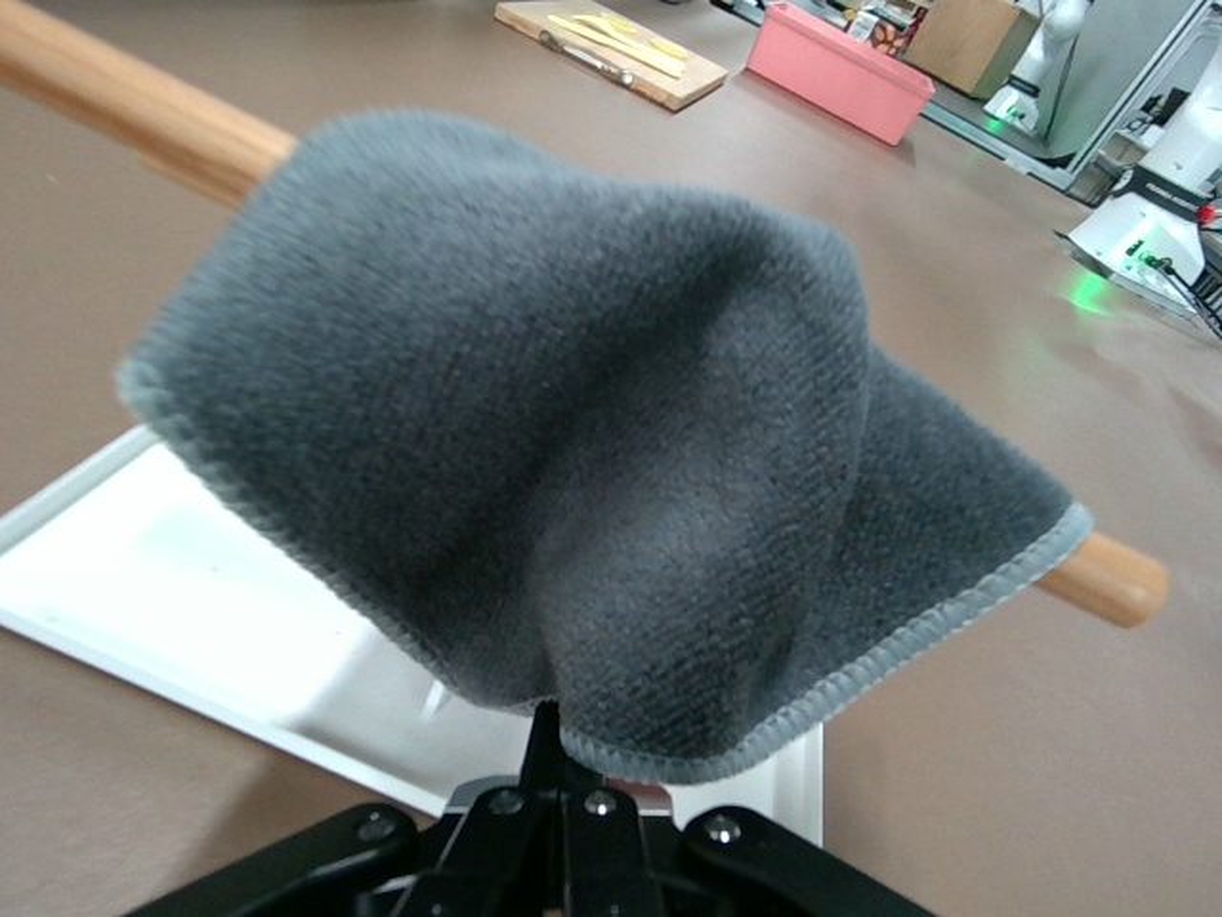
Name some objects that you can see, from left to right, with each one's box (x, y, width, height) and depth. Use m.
wooden rod: [0, 0, 1169, 627]; 0.130 m
white tray: [0, 430, 821, 412]; 0.204 m
pink plastic bin: [747, 2, 187, 143]; 1.240 m

